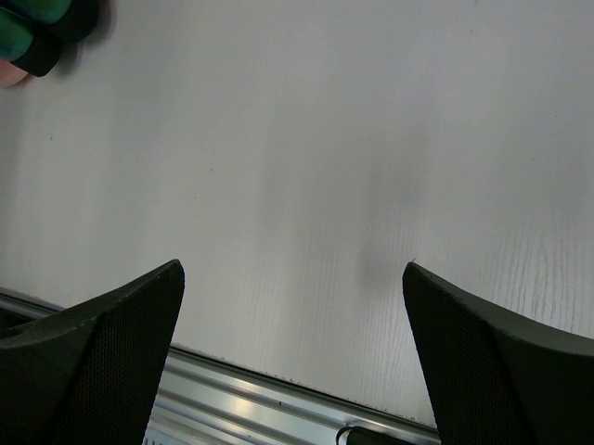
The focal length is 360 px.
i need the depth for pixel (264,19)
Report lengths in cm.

Pixel (264,19) sits 40.9 centimeters from the camera.

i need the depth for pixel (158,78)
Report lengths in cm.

Pixel (158,78) sits 46.5 centimeters from the camera.

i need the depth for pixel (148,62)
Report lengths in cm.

Pixel (148,62) sits 47.4 centimeters from the camera.

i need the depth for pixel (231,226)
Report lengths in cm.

Pixel (231,226) sits 40.9 centimeters from the camera.

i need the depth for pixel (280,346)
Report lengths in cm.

Pixel (280,346) sits 37.7 centimeters from the camera.

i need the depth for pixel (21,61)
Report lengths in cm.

Pixel (21,61) sits 47.9 centimeters from the camera.

